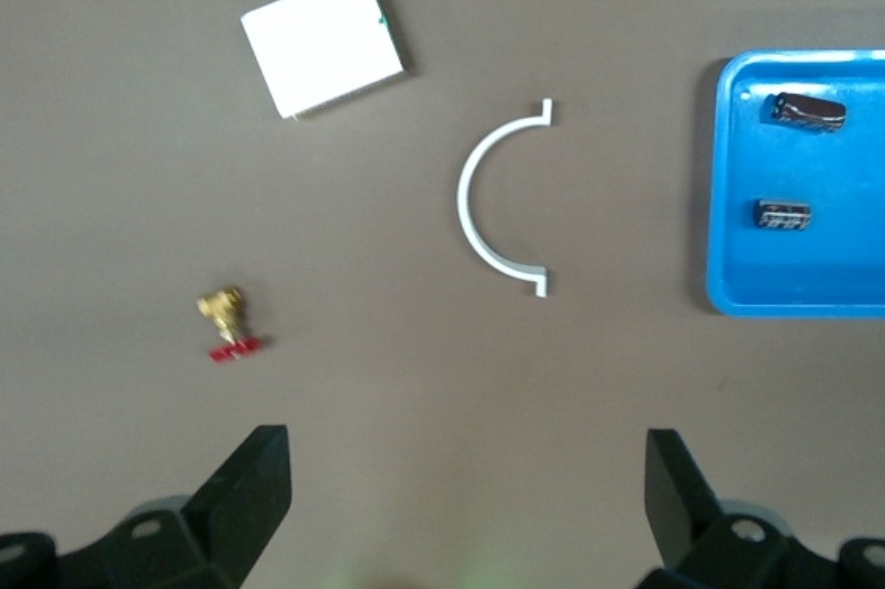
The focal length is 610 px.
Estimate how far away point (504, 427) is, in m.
0.678
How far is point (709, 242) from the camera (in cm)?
60.2
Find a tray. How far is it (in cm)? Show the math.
Position in the image: (852, 264)
Opposite edges: (853, 50), (853, 316)
Apparent span = 316 − 50 = 266 px
Actual span ≈ 26.1 cm
Depth = focal length × actual span ÷ apparent span = 610 × 26.1 ÷ 266 = 59.9 cm
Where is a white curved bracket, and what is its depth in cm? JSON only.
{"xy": [529, 272], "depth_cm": 62.3}
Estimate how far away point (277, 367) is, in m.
0.675
